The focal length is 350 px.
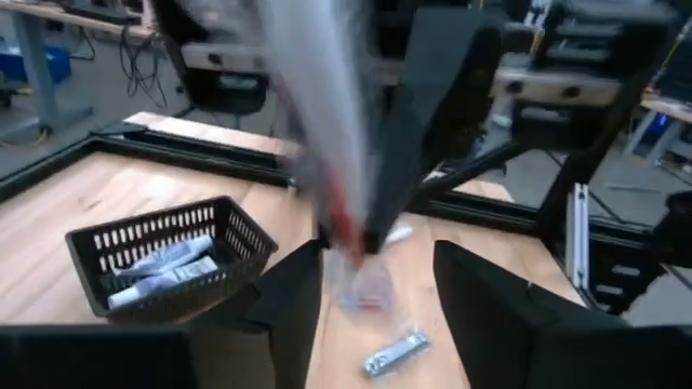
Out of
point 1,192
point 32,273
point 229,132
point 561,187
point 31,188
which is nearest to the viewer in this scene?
point 32,273

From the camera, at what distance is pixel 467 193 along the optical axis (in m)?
0.625

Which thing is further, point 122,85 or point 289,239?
point 122,85

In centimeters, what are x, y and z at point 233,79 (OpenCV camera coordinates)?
(-5.6, -5.8, 16.9)

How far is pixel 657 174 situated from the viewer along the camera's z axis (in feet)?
11.339

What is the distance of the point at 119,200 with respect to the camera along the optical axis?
0.447 meters

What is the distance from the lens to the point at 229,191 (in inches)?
20.32

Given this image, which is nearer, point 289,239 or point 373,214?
point 373,214

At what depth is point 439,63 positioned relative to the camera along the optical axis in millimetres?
111

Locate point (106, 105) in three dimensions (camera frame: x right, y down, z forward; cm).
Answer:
(-186.8, -71.3, 267.0)

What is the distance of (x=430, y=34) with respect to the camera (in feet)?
0.367

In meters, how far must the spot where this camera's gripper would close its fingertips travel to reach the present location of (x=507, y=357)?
0.049

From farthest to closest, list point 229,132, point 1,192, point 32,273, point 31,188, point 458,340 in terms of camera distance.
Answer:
point 229,132 → point 31,188 → point 1,192 → point 32,273 → point 458,340

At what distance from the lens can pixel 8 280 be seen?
31.8cm

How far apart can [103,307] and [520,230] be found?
1.863 ft

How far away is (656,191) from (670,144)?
69.9 centimetres

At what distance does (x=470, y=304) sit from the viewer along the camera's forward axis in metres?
0.081

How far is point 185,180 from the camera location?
51.8 centimetres

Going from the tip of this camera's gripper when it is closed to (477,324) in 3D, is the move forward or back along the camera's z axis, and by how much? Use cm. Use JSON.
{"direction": "back", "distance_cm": 3.1}

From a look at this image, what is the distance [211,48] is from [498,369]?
15.2 cm

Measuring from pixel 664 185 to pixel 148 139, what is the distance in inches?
166.20

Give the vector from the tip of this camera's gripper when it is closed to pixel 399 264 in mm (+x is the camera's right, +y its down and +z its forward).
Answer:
(55, 66, 341)

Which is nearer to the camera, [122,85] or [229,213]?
[229,213]

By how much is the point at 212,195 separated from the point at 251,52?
0.393 m

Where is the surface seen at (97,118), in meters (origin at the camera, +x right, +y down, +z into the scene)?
(-1.788, -0.567, 2.466)

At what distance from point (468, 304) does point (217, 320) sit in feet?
0.183

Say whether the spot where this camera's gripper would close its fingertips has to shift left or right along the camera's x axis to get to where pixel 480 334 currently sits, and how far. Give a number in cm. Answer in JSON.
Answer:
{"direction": "right", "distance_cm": 1.9}
